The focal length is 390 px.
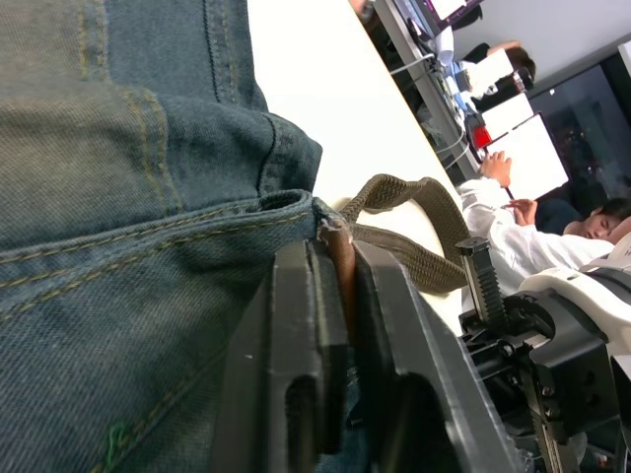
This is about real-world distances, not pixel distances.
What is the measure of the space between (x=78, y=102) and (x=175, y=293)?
2.02 inches

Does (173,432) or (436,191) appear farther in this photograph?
(436,191)

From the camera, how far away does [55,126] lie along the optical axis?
3.44 inches

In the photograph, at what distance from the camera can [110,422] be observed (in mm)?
75

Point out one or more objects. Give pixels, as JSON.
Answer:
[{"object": "braided belt", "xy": [394, 247]}]

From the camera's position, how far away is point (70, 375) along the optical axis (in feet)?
0.235

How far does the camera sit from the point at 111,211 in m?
0.092

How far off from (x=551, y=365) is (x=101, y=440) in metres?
0.138

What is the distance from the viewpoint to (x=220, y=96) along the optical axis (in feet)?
0.579

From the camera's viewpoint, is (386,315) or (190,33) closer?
(386,315)

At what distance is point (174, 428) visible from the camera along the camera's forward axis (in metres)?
0.088

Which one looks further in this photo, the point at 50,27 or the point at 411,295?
the point at 50,27

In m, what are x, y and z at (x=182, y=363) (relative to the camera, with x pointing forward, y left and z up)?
(0.091, 0.031, -0.030)

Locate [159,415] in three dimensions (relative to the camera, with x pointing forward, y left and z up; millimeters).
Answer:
(84, 34, -39)

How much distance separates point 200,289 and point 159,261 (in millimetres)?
13

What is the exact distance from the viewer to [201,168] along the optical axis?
0.398 feet

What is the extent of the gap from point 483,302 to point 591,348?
43 millimetres

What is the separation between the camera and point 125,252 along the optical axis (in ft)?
0.264
